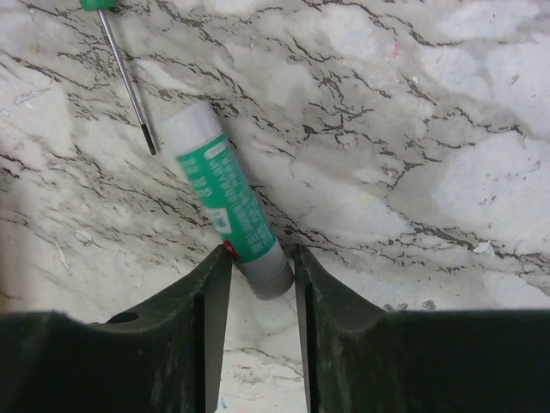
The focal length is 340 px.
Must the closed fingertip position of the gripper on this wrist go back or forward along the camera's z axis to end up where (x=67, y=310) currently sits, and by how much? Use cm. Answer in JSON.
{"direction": "forward", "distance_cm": 2.4}

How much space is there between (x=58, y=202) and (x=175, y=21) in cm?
9.2

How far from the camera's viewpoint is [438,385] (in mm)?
30

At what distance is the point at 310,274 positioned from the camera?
107 millimetres

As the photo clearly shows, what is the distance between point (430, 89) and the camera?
119 millimetres

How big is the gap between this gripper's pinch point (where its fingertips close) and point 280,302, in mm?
31

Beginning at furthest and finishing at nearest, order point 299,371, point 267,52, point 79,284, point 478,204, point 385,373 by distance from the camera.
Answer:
1. point 299,371
2. point 79,284
3. point 478,204
4. point 267,52
5. point 385,373

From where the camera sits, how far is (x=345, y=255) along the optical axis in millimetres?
151

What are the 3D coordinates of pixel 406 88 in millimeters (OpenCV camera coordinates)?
(46, -43, 119)

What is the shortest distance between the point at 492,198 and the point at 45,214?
0.191 meters

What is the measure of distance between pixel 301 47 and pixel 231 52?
0.024 m

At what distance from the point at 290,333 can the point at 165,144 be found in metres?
0.111

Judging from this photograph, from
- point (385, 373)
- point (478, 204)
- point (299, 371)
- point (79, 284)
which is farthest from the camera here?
point (299, 371)

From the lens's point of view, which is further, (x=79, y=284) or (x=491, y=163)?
(x=79, y=284)

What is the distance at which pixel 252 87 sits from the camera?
0.121 metres

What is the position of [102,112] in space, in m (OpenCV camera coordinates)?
(-0.066, -0.037, 0.127)

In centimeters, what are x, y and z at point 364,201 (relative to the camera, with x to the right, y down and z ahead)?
(3.6, -0.3, 13.9)

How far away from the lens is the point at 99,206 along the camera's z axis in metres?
0.145

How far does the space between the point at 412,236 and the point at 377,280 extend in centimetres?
2.7

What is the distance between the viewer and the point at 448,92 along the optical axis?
119 mm

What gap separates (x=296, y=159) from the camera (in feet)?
0.434

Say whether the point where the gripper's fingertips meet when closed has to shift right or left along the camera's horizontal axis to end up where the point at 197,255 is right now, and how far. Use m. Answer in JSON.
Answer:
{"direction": "left", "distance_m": 0.031}

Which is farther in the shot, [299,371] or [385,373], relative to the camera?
[299,371]

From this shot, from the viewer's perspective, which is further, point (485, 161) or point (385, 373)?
point (485, 161)

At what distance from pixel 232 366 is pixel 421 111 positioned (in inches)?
6.29

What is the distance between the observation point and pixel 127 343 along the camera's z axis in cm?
5.0

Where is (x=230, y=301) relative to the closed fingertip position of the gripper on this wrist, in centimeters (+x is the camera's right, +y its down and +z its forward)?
(-1.7, 2.6, 1.7)
